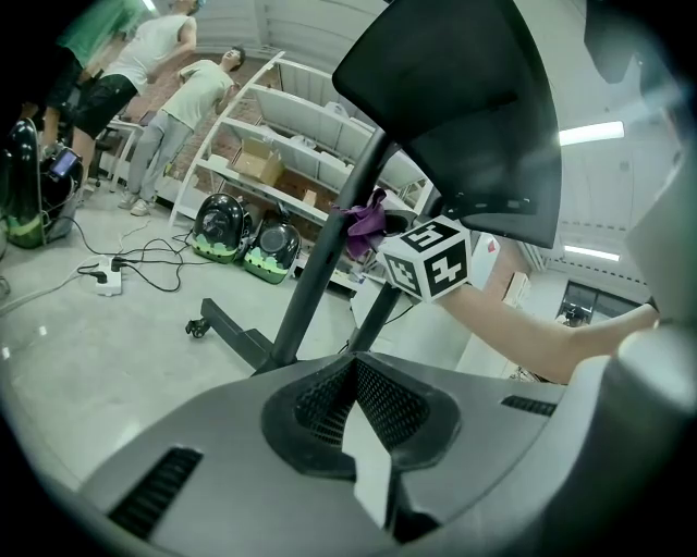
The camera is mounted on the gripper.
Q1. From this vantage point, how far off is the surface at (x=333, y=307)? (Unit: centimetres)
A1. ~120.1 centimeters.

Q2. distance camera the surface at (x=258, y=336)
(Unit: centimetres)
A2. ~33.1 centimeters.

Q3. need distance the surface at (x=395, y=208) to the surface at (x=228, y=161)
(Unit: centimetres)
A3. ~158.7 centimeters.

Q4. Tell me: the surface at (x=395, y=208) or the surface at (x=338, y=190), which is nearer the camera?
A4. The surface at (x=395, y=208).

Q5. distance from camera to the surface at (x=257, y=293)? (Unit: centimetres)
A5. ~82.6 centimeters.

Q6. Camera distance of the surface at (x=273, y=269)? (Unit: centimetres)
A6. ~100.2 centimeters.

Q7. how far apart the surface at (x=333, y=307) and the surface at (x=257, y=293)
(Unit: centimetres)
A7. ~55.6 centimeters.

